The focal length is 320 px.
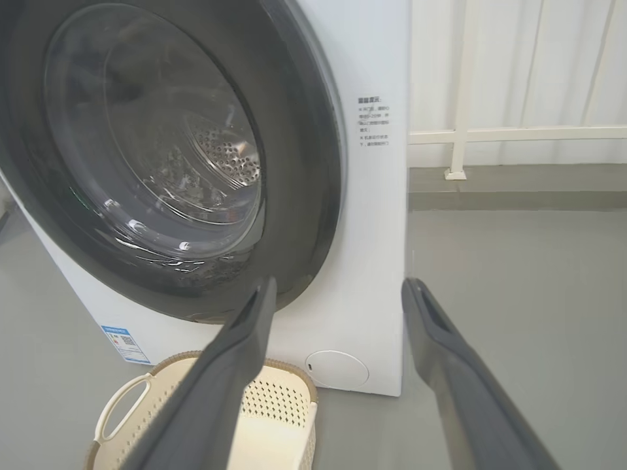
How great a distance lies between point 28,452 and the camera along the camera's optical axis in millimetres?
554

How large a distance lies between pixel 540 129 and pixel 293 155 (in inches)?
37.90

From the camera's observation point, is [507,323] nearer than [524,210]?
Yes

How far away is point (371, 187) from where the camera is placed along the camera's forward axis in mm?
337

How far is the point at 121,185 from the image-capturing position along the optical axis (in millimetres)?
472

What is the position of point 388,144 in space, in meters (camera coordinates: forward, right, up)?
(0.310, 0.072, 0.087)

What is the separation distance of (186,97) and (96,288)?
0.39m

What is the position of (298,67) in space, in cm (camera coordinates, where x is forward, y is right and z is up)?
(25.2, -1.2, 13.2)

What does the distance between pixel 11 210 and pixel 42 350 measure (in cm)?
135.8

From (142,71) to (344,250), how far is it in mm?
293

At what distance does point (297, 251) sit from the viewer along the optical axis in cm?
34.5

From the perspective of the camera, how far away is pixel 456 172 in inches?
40.20

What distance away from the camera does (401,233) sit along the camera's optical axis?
0.36 metres

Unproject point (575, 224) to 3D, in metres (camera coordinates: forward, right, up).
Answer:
(0.843, 0.715, 0.028)

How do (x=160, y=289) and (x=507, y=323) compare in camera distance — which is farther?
(x=507, y=323)

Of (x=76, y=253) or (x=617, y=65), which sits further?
(x=617, y=65)

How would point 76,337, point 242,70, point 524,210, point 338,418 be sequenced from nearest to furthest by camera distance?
point 242,70 < point 338,418 < point 76,337 < point 524,210

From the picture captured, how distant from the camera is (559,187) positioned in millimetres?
929

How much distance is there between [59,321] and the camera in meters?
0.87

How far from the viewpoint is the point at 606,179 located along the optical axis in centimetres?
92.4

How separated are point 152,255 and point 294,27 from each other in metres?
0.35

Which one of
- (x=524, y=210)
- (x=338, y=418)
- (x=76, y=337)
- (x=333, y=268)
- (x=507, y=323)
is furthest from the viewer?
(x=524, y=210)

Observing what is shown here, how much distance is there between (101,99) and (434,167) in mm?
973
